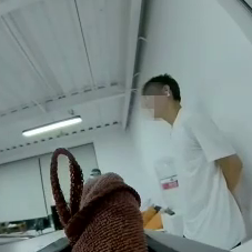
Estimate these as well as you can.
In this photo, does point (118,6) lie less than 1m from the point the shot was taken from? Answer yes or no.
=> no
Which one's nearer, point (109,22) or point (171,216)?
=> point (171,216)
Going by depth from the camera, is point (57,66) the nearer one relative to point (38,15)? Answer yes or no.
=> no
